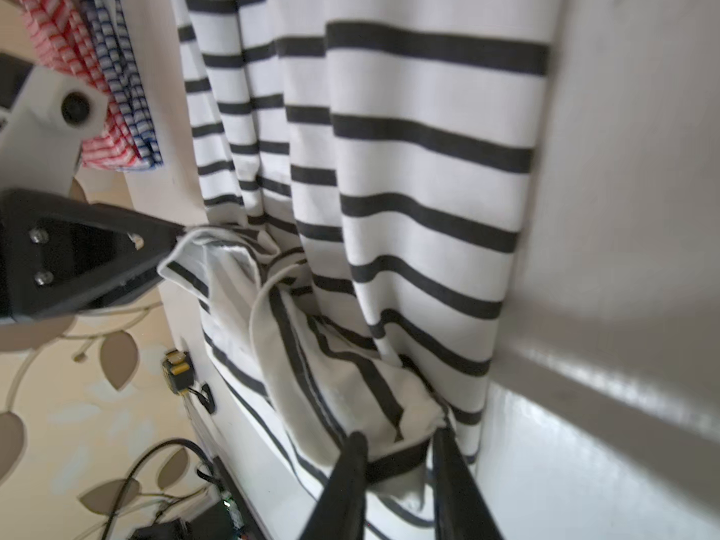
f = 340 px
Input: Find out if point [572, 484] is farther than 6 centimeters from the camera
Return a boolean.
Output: True
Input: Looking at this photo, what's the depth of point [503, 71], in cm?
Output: 6.1
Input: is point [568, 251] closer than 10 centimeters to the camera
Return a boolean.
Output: True
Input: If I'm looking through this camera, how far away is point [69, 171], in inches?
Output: 9.4
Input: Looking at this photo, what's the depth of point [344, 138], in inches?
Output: 3.4
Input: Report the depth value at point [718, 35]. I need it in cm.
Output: 4.4
